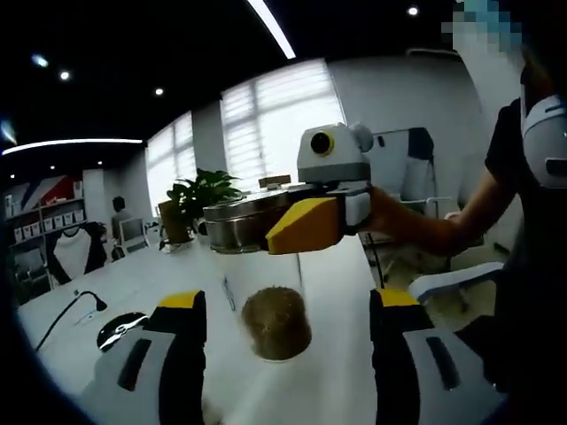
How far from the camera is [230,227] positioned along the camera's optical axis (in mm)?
83

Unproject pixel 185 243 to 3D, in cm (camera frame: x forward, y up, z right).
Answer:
(92.0, -18.2, -58.4)

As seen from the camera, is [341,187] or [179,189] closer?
[341,187]

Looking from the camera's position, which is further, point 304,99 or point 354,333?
point 304,99

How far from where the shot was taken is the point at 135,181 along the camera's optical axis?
3.363 metres

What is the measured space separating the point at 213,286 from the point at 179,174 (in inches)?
128.15

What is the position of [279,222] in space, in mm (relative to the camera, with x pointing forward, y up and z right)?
(82, -5, -4)

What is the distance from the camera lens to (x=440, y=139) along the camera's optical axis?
5.171 feet

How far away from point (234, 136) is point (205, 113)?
745mm

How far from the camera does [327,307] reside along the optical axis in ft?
0.834

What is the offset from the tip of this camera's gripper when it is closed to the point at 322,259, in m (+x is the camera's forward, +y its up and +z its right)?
(0.314, -0.070, 0.084)

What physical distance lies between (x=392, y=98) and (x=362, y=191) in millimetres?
2386

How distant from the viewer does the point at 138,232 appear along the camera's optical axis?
187.5 centimetres

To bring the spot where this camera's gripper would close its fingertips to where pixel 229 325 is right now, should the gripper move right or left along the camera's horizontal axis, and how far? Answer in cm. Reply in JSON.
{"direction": "left", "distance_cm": 9.0}

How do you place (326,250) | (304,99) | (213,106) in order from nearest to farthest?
(326,250) < (304,99) < (213,106)

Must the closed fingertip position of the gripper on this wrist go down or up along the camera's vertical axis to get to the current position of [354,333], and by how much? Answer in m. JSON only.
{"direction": "down", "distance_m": 0.103}

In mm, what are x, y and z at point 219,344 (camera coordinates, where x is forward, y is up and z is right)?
(194, -185, -97)

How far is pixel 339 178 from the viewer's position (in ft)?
0.573

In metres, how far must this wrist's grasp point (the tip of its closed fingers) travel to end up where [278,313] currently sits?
0.028

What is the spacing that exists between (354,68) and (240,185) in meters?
2.281

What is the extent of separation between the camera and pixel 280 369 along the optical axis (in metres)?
0.149

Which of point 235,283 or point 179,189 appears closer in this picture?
point 235,283

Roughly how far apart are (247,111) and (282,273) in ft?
9.121

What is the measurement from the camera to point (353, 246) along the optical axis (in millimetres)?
481

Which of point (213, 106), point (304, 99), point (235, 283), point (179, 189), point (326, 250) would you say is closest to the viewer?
point (235, 283)

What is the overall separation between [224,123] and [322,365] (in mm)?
2966

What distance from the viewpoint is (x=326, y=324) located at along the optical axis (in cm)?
21.6
